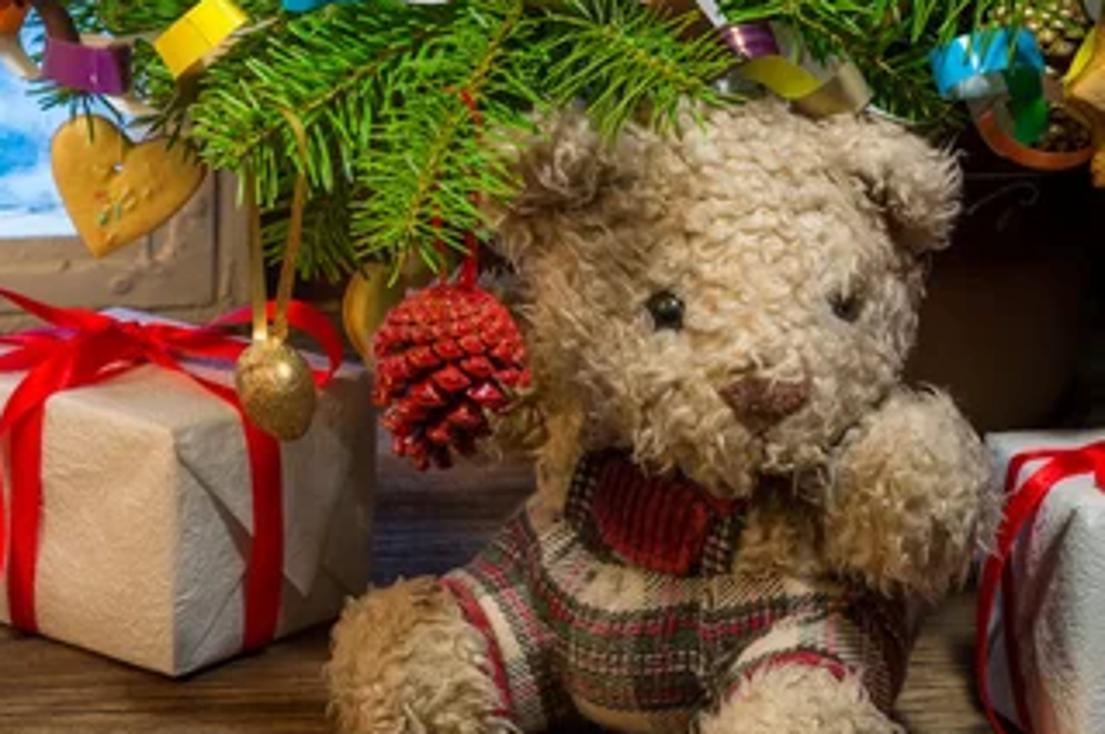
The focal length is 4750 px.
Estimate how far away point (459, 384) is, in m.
1.868
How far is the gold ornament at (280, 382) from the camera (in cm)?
192.0
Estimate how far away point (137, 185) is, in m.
2.064
